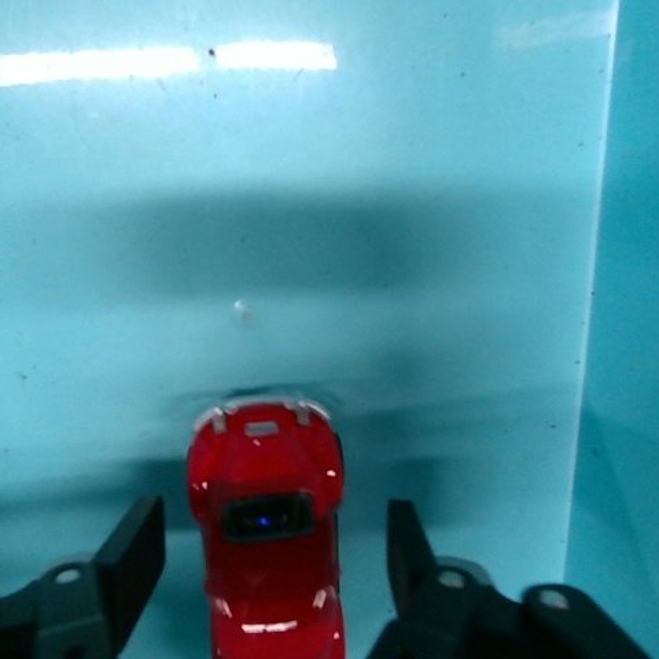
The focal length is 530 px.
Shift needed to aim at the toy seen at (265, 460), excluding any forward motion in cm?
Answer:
0.2 centimeters left, 2.9 centimeters up
